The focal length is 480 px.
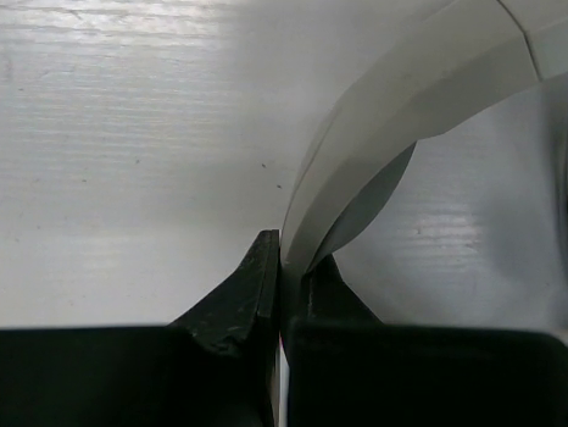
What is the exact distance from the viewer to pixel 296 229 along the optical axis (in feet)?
0.35

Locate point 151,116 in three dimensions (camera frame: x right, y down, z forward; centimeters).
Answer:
(-4.5, -3.3, 16.6)

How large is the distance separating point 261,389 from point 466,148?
0.421ft

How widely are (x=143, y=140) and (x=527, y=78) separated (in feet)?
0.42

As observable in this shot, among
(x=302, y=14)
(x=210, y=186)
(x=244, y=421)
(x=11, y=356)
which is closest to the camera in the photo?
(x=11, y=356)

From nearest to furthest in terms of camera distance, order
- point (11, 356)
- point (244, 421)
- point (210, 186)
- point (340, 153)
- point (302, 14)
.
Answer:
point (11, 356), point (244, 421), point (340, 153), point (302, 14), point (210, 186)

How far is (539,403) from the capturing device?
0.03 metres

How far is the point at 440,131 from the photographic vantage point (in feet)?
0.28

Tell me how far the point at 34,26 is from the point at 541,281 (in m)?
0.21

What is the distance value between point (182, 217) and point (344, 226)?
88 mm

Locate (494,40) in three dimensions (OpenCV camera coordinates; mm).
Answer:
(35, -29, 76)

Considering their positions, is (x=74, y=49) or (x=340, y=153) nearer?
(x=340, y=153)

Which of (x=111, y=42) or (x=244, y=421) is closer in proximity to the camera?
(x=244, y=421)

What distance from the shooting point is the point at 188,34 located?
0.16 metres

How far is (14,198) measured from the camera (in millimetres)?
175

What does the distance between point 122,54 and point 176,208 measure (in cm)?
5.6

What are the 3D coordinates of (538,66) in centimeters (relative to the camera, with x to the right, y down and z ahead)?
(4.2, -2.5, 7.6)

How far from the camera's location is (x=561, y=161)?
0.18m

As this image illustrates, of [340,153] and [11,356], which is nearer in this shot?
[11,356]

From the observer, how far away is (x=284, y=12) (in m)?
0.16

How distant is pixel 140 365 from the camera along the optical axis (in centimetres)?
3.7

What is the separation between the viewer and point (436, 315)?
0.20 metres
